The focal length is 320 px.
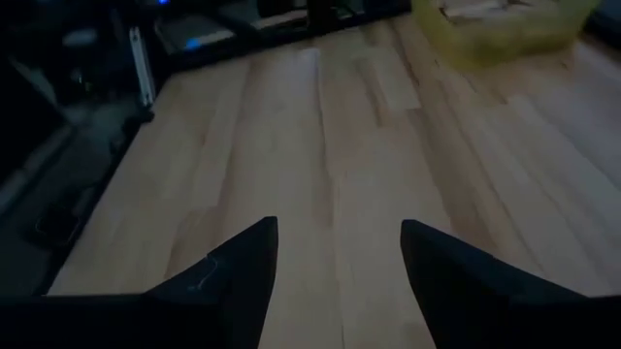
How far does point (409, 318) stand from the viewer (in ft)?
0.81

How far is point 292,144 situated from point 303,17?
1.312ft

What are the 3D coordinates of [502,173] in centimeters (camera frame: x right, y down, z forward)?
(19.1, -0.3, 31.8)

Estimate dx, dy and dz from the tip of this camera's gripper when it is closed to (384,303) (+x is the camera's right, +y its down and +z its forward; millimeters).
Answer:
(48, 87, 150)

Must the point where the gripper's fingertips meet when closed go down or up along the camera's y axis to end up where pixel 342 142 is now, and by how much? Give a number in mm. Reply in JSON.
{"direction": "up", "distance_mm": 61}

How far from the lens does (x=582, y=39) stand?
0.44m

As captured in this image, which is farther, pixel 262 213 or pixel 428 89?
pixel 428 89

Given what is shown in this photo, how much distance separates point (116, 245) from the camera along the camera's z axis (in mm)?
376

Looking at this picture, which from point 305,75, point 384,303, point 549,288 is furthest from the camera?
point 305,75

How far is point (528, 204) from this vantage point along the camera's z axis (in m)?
0.29

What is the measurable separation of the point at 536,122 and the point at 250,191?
33.8 centimetres

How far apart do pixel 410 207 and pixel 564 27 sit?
1.108 ft

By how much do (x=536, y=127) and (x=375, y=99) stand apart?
7.81 inches

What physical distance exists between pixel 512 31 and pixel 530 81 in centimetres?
7.2

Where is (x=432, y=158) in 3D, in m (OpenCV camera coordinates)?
(0.133, -0.020, 0.353)

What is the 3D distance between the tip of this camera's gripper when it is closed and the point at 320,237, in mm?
212

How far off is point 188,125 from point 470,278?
1.743 feet

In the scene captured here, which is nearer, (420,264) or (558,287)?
(558,287)

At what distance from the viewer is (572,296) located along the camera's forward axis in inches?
2.36

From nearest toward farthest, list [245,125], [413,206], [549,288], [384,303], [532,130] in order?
[549,288] → [384,303] → [413,206] → [532,130] → [245,125]

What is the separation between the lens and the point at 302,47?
63.4cm

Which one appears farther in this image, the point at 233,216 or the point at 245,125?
the point at 245,125

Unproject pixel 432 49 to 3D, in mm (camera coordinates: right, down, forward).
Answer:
(192, -204, 510)

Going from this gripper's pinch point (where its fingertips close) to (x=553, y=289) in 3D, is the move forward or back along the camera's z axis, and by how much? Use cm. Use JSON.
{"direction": "back", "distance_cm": 4.6}

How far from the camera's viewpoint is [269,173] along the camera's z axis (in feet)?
1.31

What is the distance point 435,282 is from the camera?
0.274ft

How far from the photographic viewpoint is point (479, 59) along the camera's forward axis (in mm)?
439
